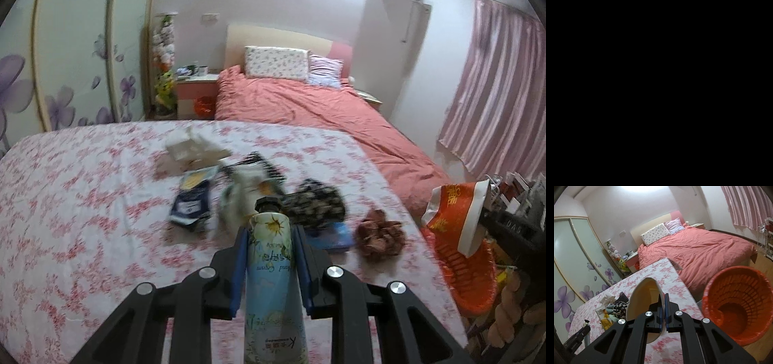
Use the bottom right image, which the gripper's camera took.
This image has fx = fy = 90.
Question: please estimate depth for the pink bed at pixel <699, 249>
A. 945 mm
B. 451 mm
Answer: A

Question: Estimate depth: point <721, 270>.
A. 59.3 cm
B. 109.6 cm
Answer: A

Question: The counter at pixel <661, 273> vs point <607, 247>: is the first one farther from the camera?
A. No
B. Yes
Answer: A

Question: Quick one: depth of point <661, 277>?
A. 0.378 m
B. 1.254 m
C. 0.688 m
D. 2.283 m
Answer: A

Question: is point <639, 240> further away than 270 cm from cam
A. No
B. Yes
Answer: A

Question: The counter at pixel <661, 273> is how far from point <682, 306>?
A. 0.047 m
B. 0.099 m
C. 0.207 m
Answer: C

